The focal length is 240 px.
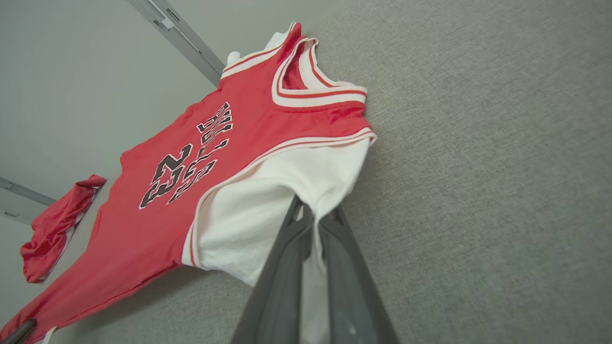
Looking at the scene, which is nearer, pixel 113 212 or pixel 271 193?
pixel 271 193

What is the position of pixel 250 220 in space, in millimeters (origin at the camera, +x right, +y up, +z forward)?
(-28, -26, 123)

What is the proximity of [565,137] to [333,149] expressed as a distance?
4.82 inches

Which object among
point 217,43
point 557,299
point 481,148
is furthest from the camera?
point 217,43

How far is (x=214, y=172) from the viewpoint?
22.9 centimetres

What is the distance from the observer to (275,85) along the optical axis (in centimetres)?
25.2

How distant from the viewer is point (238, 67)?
359 mm

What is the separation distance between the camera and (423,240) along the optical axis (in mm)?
131

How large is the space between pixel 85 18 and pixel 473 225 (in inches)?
35.79

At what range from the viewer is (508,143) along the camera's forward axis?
13.0cm

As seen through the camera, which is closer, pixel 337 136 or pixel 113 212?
pixel 337 136

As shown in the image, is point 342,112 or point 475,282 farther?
point 342,112

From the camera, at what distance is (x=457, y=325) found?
4.33 inches

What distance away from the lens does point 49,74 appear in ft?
2.17

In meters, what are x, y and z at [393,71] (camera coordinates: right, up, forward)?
(0.076, 0.086, 0.200)

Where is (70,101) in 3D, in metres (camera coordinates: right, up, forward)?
(-0.755, 0.229, 0.727)

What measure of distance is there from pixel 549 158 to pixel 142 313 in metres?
0.33

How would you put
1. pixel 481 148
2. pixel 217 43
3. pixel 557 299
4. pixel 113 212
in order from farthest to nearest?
pixel 217 43
pixel 113 212
pixel 481 148
pixel 557 299

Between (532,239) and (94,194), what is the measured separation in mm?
700

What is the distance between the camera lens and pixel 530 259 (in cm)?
10.6

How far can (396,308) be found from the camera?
125mm

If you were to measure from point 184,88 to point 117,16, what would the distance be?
0.784ft

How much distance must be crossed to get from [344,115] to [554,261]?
14.6 cm
